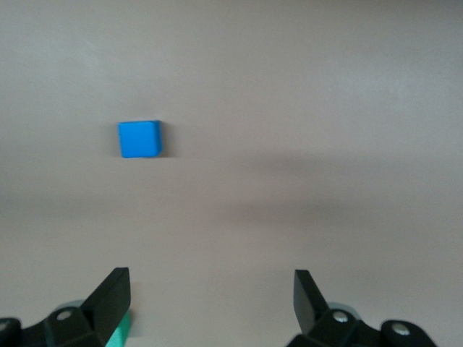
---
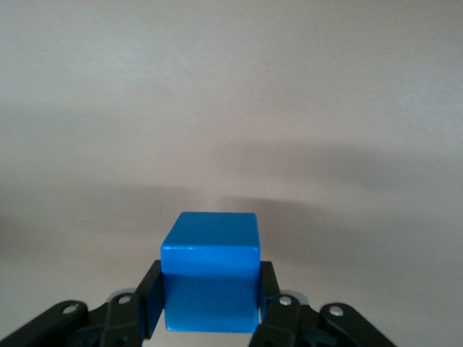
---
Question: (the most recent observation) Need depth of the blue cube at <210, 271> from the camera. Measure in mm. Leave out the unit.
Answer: 132

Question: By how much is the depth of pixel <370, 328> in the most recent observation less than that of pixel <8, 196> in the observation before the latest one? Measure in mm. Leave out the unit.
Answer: 348

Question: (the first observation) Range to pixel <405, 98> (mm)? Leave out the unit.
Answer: 461

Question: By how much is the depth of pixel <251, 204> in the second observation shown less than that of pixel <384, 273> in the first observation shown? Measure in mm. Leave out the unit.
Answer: 274

